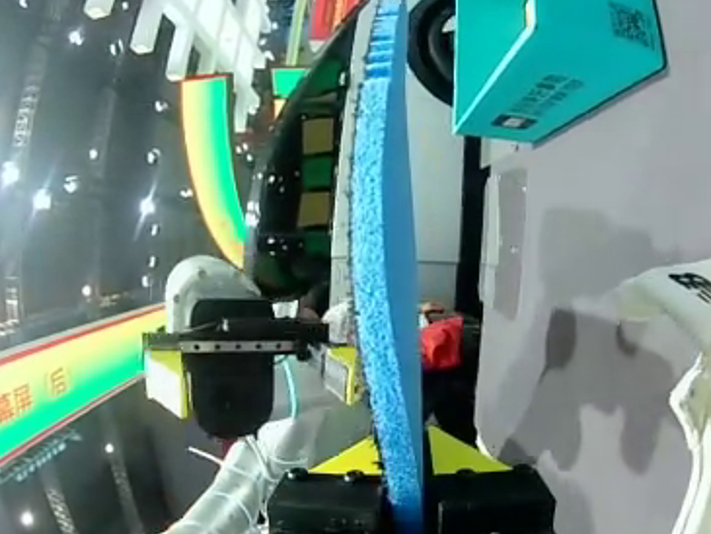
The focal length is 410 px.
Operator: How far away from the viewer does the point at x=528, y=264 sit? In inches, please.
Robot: 25.2 in
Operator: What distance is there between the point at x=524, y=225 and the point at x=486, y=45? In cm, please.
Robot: 32.6 cm
